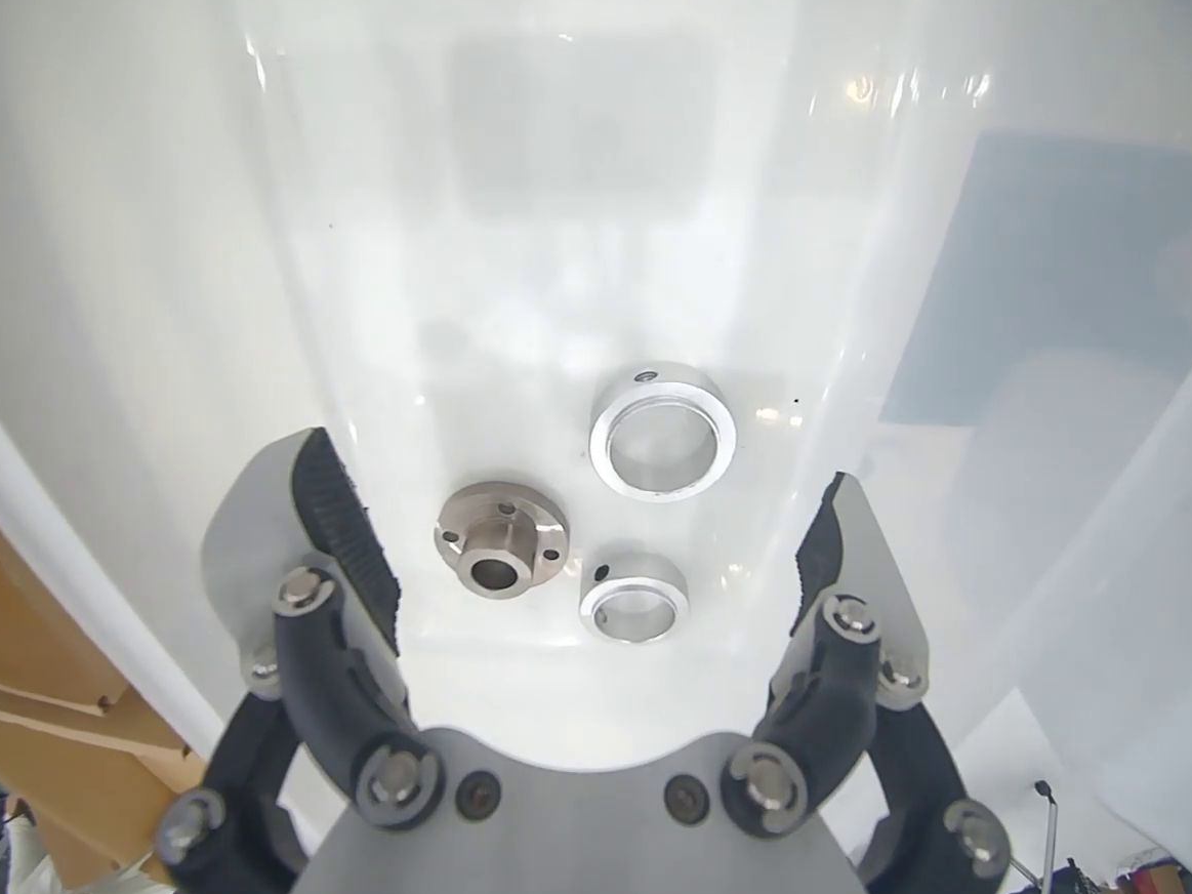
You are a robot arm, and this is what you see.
Do you know how wide the flanged metal hub is? (Unit: centimetres)
=> 4.6
Which is nearer to us in this shot, the flanged metal hub or the shallow plastic tray?
=> shallow plastic tray
how far apart the shallow plastic tray at (912, 214) and the flanged metal hub at (499, 543)
(Unit: centimetres)
=> 16.7
